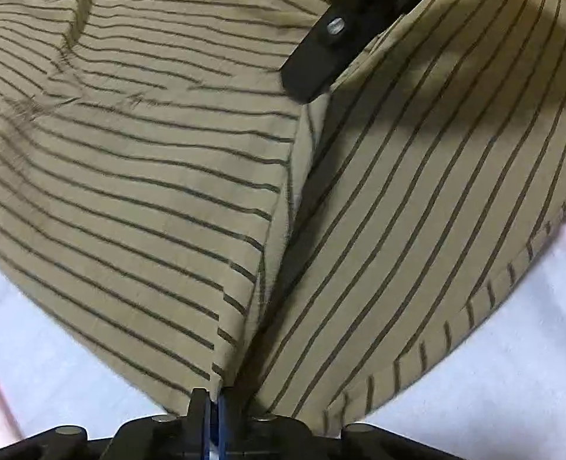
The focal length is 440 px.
(1) What depth would a depth sensor at the camera report for the spot at 326,427 (centimetres)?
Solution: 16.4
(2) Could you work out the distance between the spot at 488,27 and the spot at 256,183 (centimetres)?
Solution: 17.4
(3) Can you estimate how far the spot at 496,145 is from the spot at 497,427 (centimetres)?
Solution: 12.7
(4) is the spot at 182,327 closer than 10 cm to the camera
Solution: no
(5) So how far is the spot at 326,427 from the spot at 170,226 (centimetres)?
Solution: 11.4
(6) Which of the spot at 496,145 and the spot at 497,427 is the camera farther from?
Solution: spot at 496,145
